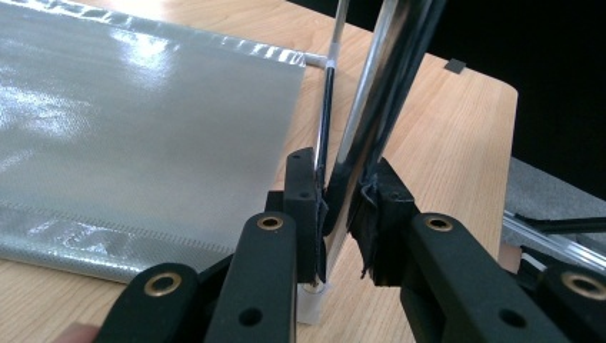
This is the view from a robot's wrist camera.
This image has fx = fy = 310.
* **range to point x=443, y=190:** 21 centimetres
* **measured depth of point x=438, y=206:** 20 centimetres
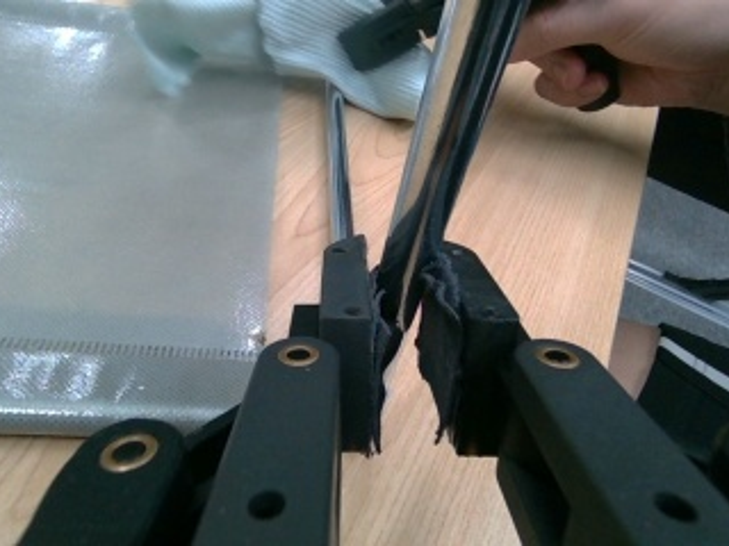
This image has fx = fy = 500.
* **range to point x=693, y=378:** 28 centimetres
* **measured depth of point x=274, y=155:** 23 centimetres
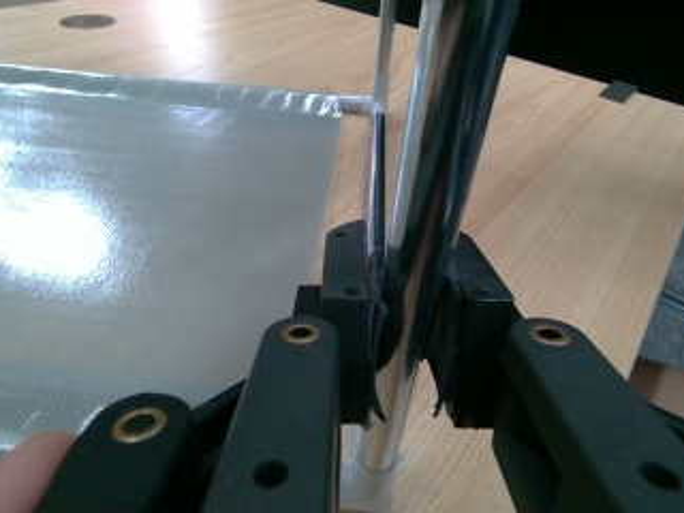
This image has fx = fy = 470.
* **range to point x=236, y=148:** 28 centimetres
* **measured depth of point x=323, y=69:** 39 centimetres
